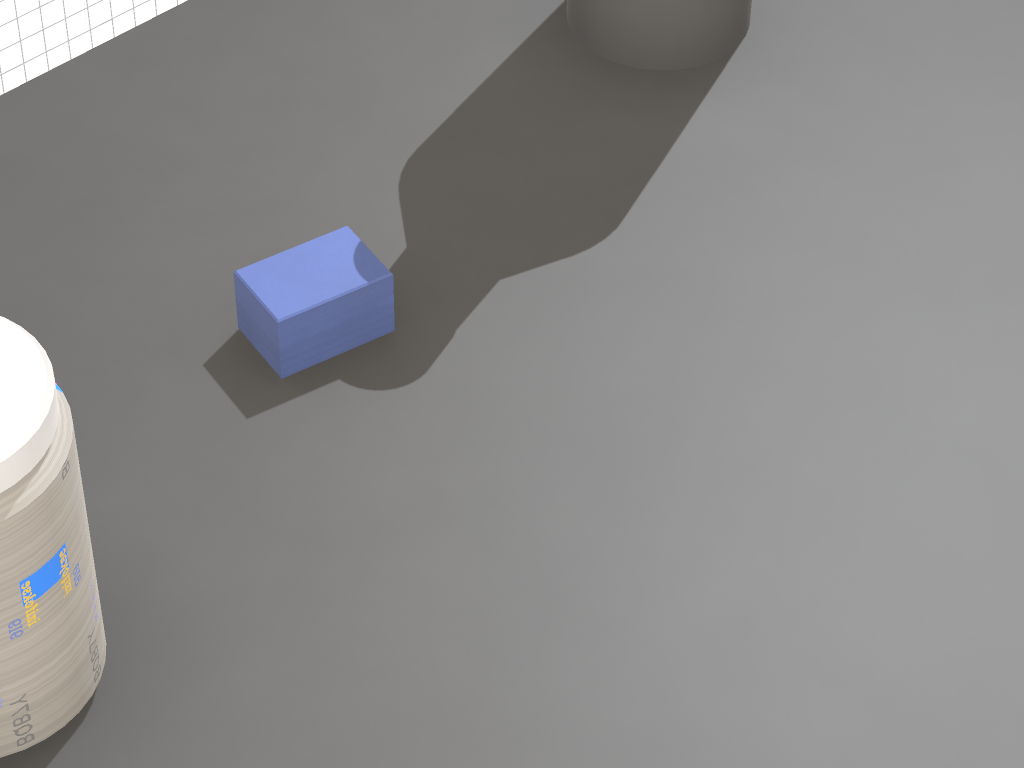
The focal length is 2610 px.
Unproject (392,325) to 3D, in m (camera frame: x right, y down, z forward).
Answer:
(-0.043, -0.021, 0.936)

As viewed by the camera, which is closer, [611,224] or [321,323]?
[321,323]

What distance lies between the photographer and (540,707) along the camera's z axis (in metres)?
0.815

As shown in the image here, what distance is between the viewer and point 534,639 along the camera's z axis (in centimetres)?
83.5

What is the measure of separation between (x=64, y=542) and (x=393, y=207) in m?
0.270

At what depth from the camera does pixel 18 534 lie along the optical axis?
2.417 feet

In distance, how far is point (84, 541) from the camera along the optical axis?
77.7 cm

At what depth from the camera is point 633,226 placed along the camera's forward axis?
983 millimetres

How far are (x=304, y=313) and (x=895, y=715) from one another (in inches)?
9.76

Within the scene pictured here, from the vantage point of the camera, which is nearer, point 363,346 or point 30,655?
point 30,655

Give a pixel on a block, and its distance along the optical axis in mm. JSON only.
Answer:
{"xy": [314, 301], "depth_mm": 908}

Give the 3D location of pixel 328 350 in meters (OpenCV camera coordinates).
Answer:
(-0.065, -0.012, 0.925)

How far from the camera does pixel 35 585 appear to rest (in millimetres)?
754

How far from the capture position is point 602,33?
1.051 m

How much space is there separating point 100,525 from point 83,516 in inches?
3.81

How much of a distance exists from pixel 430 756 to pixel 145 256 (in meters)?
0.257

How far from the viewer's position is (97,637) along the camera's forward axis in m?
0.805

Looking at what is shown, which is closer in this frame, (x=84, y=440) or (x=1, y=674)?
(x=1, y=674)
